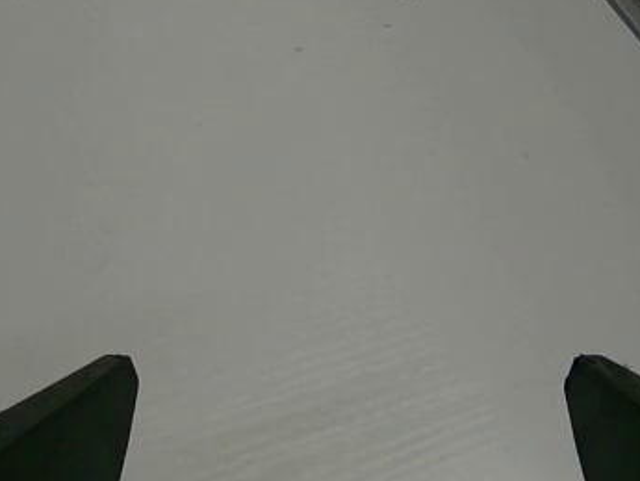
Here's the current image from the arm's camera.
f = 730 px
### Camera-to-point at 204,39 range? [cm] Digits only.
35.1

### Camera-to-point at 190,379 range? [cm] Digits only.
25.2

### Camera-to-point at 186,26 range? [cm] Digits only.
35.6

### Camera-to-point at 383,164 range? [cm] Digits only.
31.2

